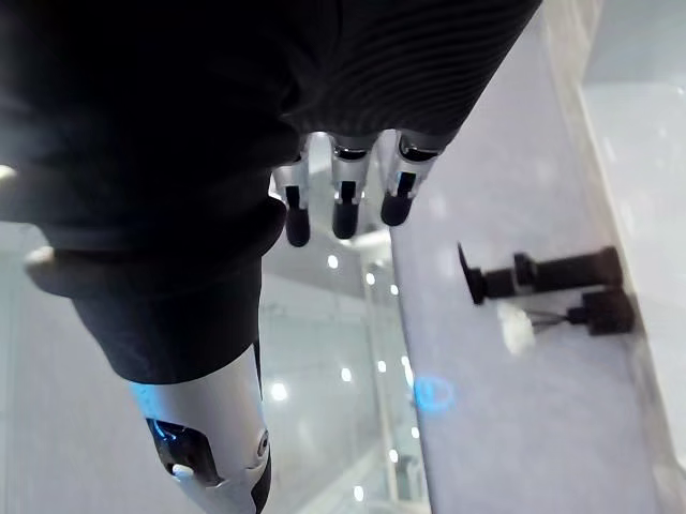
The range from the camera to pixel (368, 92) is 3 inches.
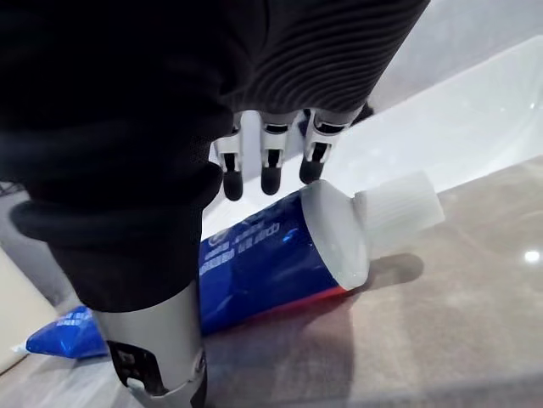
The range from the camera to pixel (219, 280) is 4 inches.
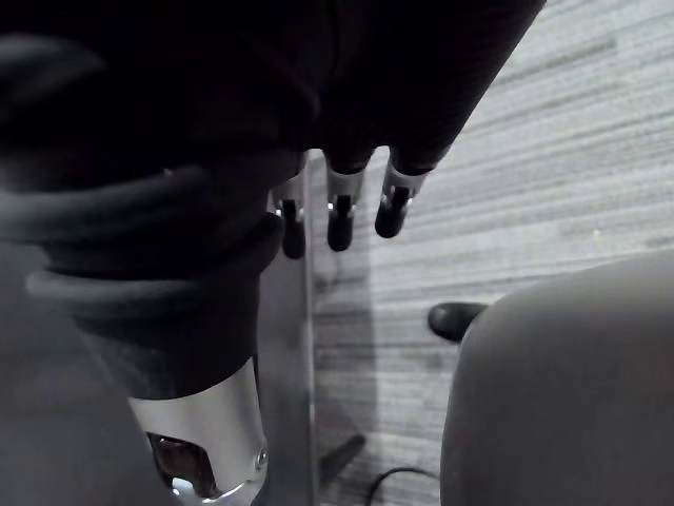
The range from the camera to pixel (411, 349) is 23 inches.
